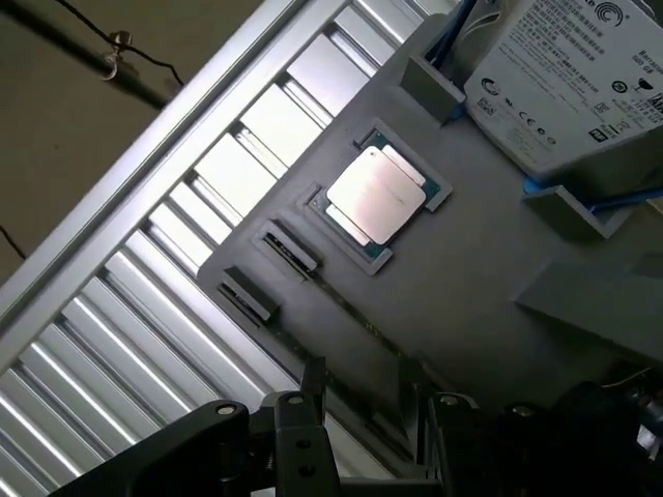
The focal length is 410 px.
**Question:** How far into the scene is the silver processor at (375, 194), counting from the camera?
**Answer:** That's 8.5 inches.

**Question:** Which of point (136, 229) and the hard drive at (579, 71) is at the front, depth-wise?
**Answer:** The hard drive at (579, 71).

**Question:** 20 inches: is point (505, 295) farther than that from the camera? Write 1 for yes and 0 for no.
**Answer:** 0

**Question:** So how far away from us is the ram at (355, 314) in this picture?
**Answer:** Roughly 9.1 inches.

